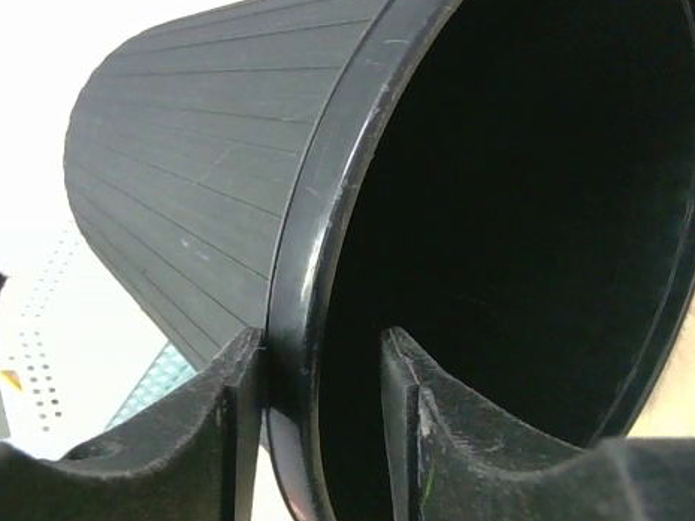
Now determine: the surface at (132, 263) or the surface at (301, 215), which is farther from the camera?
A: the surface at (132, 263)
B: the surface at (301, 215)
A
Guess how far the surface at (275, 506) is from the lens.
A: 45.3 cm
B: 22.5 cm
C: 11.2 cm
A
Am I right that the surface at (369, 136) is closer to the camera than the surface at (50, 112), or not?
A: No
B: Yes
B
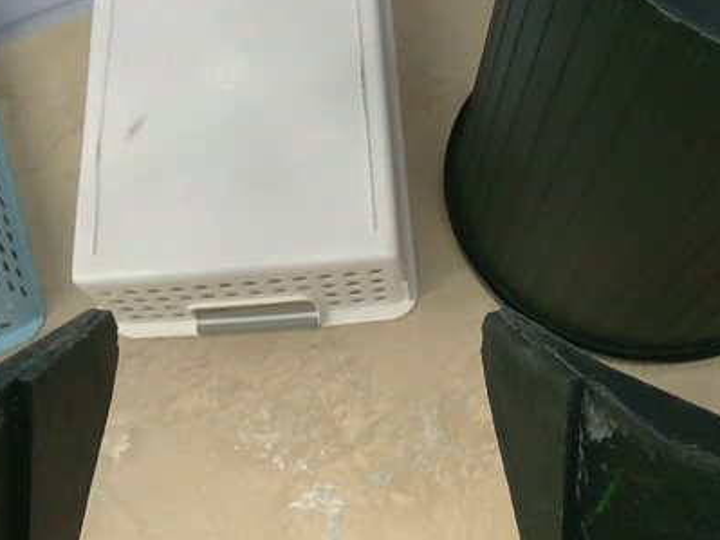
Now determine: the surface at (581, 199) or the surface at (686, 139), which is farther from the camera?
A: the surface at (686, 139)
B: the surface at (581, 199)
B
Guess how far the surface at (258, 421) is from the lens.
A: 44.8 cm
B: 19.1 cm
C: 29.3 cm
A
Am I right that the surface at (6, 206) is closer to the camera than the surface at (336, 150), or not?
A: No
B: Yes
A
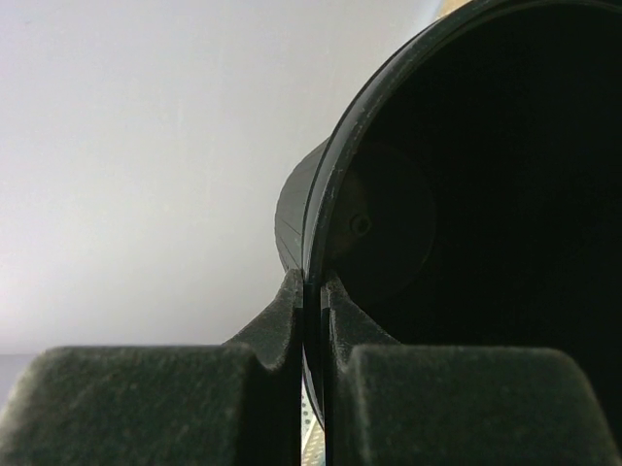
Now determine: the surface at (32, 205) or the surface at (399, 331), which is farther from the camera?
A: the surface at (399, 331)
B: the surface at (32, 205)
B
Guess how far the surface at (515, 238) is from the lens.
A: 6.0 cm
B: 11.3 cm
C: 21.2 cm
D: 3.2 cm
C
Am I right that the surface at (501, 279) is closer to the camera than the surface at (291, 77), or not?
A: Yes
B: No
A
